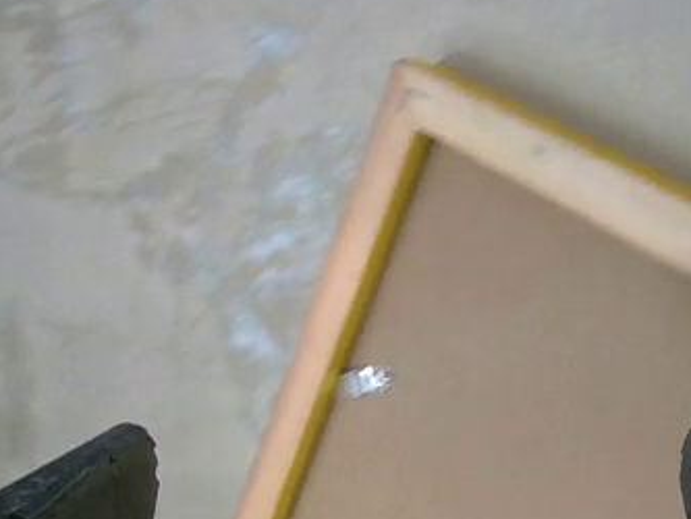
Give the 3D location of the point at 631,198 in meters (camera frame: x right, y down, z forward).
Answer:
(0.077, -0.016, 0.239)

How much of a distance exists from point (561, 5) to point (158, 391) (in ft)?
0.706

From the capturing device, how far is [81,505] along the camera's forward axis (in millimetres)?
118

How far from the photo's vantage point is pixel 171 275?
357 mm

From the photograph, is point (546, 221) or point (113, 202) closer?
point (546, 221)

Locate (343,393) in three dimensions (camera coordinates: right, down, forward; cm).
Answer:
(0.0, 4.6, 30.4)

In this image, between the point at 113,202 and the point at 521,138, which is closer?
the point at 521,138

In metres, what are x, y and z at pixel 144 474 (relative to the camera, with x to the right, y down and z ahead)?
(-0.032, 0.035, 0.145)

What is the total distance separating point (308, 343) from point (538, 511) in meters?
0.097

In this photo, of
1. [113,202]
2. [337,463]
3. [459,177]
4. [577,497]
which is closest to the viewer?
[577,497]

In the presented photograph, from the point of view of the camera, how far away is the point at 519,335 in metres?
0.263

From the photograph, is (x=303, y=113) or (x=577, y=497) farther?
(x=303, y=113)

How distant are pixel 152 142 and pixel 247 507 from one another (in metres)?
0.144

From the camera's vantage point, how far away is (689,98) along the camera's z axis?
22.9cm

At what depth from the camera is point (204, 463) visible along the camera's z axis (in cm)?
35.2

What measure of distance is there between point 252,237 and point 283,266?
0.018m

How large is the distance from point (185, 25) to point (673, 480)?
23.3 cm

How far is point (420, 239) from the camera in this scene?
28.3cm

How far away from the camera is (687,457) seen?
144 millimetres

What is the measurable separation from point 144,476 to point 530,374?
145 millimetres

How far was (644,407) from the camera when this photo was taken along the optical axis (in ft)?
0.785

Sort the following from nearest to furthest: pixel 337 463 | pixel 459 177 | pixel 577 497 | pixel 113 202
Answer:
pixel 577 497 < pixel 459 177 < pixel 337 463 < pixel 113 202

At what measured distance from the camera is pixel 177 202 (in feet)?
1.155
